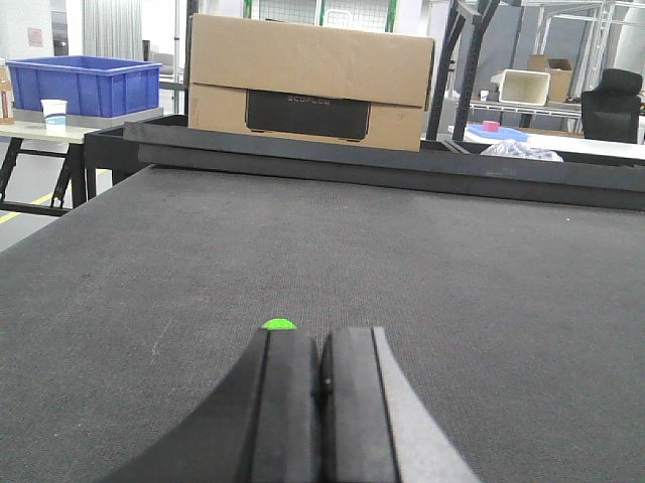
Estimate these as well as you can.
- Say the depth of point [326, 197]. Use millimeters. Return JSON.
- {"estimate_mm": 869}
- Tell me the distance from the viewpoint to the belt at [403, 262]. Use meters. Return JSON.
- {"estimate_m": 0.623}
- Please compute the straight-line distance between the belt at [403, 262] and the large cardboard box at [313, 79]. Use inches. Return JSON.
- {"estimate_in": 18.2}
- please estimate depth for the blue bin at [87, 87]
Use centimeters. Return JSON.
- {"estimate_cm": 146.8}
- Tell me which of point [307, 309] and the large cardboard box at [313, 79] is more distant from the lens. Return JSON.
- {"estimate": "large cardboard box at [313, 79]"}
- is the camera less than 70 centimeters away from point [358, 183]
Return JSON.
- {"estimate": false}
